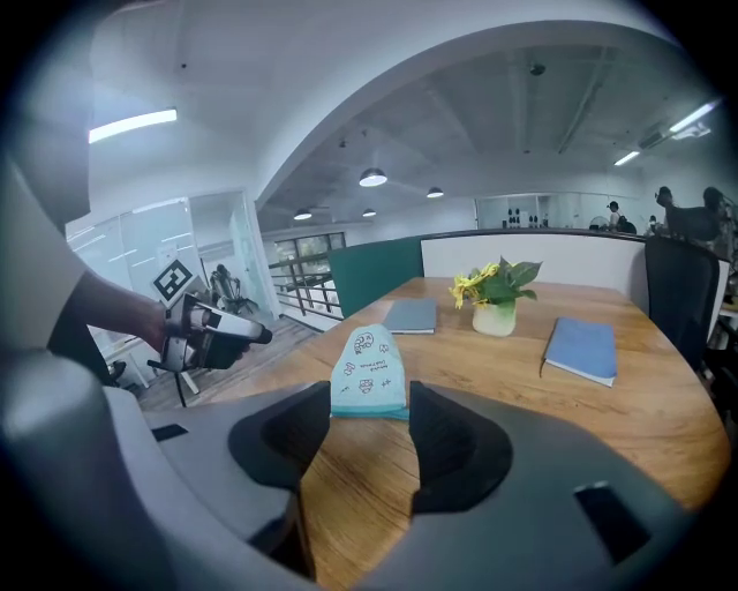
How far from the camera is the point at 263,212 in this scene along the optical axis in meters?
3.725

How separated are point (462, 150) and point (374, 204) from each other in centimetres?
280.5

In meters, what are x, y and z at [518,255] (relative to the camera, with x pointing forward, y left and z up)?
(0.591, -0.619, 0.174)

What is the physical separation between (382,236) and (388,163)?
2.267 meters

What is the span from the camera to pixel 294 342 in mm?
2023

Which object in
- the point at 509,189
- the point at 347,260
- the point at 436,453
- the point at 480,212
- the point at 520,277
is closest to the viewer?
the point at 436,453

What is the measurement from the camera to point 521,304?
44.6cm

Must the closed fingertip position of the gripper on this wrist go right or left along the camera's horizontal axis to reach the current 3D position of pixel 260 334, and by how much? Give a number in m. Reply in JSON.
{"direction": "left", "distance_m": 0.146}

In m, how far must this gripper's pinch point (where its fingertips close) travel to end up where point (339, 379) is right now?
0.209

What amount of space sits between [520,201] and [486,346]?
6.057m

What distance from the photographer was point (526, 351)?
0.276 meters

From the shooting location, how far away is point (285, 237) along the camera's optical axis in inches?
175.42

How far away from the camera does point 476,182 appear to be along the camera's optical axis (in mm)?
3915

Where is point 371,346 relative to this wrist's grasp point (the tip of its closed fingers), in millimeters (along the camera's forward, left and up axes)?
(212, -9, -41)

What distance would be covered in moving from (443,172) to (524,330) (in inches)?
212.35

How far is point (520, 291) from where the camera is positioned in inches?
11.15

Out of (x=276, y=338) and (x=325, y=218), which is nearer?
(x=276, y=338)

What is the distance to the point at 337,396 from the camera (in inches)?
10.28

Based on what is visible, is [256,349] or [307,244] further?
[307,244]

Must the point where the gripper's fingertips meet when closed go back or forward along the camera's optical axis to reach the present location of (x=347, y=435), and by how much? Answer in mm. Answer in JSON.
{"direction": "forward", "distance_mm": 101}

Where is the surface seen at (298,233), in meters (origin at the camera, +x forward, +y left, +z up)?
(4.636, 2.098, 1.826)

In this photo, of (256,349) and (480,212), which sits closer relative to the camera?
(256,349)

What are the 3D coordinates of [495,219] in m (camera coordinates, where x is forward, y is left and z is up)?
(4.449, -3.850, 2.389)

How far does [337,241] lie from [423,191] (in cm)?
304.0

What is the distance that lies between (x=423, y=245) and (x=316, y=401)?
90.0 centimetres

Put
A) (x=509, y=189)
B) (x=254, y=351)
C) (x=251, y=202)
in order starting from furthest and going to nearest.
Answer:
(x=509, y=189), (x=251, y=202), (x=254, y=351)

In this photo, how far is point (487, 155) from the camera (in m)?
3.304
